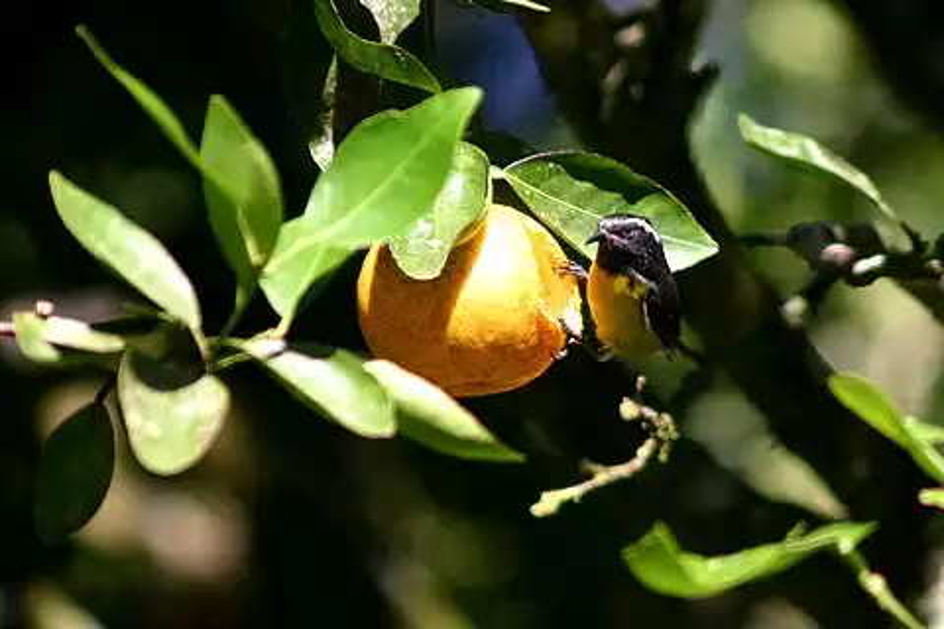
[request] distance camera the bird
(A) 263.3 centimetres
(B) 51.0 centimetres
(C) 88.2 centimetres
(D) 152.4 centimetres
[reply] (C)
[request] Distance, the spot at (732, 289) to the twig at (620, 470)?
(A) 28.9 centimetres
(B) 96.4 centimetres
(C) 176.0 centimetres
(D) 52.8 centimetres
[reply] (A)
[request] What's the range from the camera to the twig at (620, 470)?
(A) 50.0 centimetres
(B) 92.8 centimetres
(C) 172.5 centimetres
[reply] (B)
